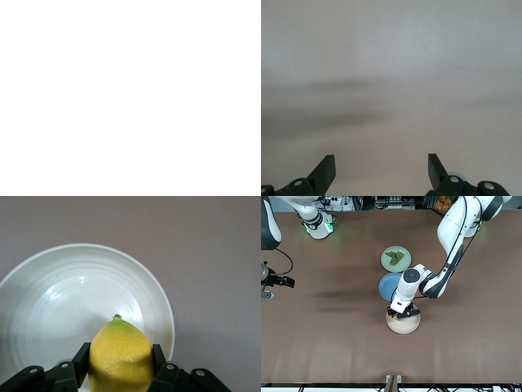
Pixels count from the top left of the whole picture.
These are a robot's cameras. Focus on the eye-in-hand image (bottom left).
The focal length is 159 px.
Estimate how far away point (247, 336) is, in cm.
24.0
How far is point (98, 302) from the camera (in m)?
0.188
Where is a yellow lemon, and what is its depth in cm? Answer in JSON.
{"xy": [121, 356], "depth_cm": 12.8}
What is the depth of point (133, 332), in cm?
14.7
